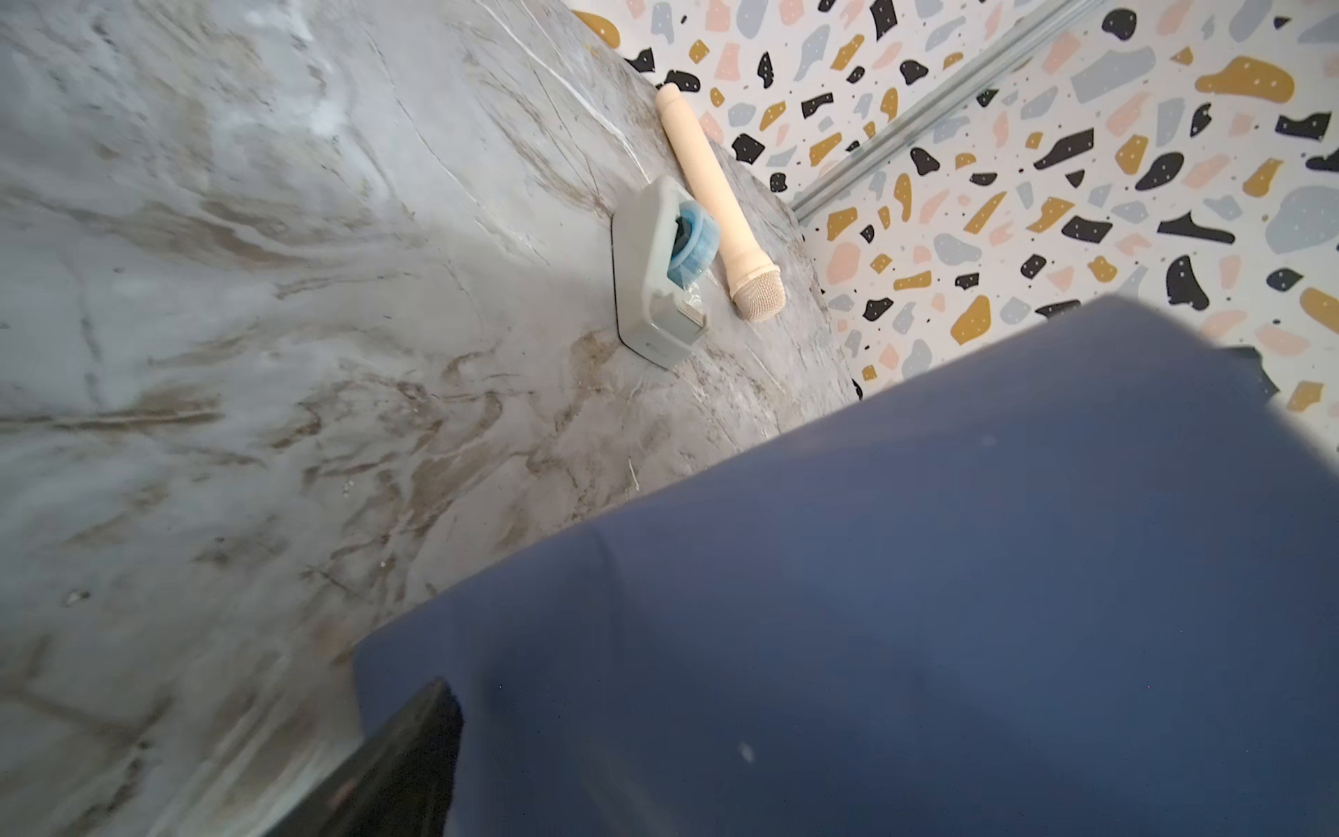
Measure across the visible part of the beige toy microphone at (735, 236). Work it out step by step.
Physical size ~ 23.0 cm
Endpoints: (678, 90), (768, 318)
Size in pixels = sqrt((768 - 678)**2 + (318 - 90)**2) = 245 px
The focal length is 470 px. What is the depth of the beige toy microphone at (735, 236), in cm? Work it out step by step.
Distance = focal length * physical size / size in pixels = 470 * 23.0 / 245 = 44.1 cm
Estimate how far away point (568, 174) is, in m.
0.324
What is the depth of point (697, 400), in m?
0.351
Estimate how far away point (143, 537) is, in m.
0.126
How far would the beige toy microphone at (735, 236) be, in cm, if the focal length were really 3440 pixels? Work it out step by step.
Distance = focal length * physical size / size in pixels = 3440 * 23.0 / 245 = 322.9 cm
